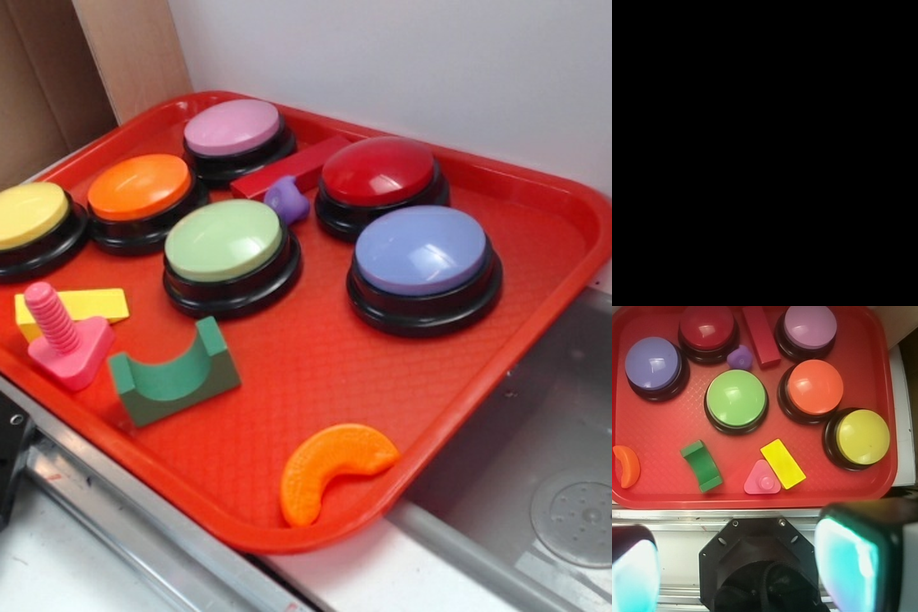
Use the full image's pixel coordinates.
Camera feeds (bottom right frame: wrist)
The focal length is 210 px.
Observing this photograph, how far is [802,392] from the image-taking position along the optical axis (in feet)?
0.874

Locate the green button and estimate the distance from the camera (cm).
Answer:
(735,398), 25.3 cm

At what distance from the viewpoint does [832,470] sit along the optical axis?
296 millimetres

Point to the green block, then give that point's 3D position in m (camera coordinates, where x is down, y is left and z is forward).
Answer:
[702, 466], at (0.009, 0.077, 0.254)

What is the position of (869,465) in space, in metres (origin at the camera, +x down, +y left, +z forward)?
(0.009, -0.136, 0.284)

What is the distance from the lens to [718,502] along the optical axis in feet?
0.854

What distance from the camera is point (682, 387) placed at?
27.2 cm

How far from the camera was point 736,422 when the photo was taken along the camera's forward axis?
0.838 ft

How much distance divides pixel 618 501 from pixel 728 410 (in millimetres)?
183

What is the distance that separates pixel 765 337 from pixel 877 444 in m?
0.206

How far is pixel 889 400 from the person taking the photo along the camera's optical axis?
310 millimetres

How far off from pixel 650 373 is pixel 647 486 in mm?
146

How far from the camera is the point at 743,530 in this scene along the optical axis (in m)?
0.250

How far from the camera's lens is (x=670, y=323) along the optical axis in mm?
280

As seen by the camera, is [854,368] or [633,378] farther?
[854,368]

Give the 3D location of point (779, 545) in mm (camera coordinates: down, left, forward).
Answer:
(96, -17, 233)

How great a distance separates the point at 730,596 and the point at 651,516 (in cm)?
15.2
